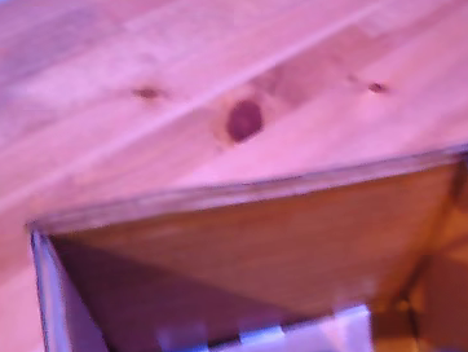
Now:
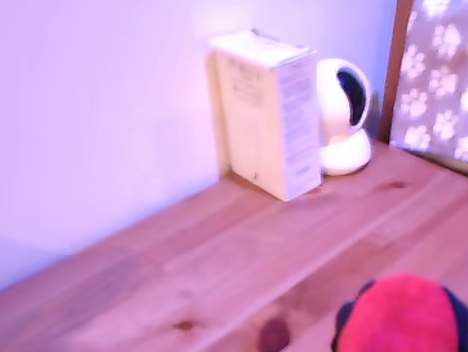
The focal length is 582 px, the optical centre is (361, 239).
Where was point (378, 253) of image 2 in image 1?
[367, 43]
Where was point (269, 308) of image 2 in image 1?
[242, 88]
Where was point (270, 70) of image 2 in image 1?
out of view
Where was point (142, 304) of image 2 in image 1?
[100, 63]
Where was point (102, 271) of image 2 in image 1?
[54, 17]
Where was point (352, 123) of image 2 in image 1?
out of view
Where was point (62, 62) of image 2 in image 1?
out of view
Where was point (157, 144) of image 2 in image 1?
out of view
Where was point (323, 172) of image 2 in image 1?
out of view
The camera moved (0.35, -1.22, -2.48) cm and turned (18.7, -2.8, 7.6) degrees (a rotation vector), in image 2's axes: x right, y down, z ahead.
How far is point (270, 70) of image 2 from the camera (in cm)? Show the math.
Match in image 1: out of view, so can't triangulate
Depth ≈ 52.5 cm
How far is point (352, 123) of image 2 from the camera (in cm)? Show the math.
Match in image 1: out of view, so can't triangulate
Depth ≈ 63.2 cm
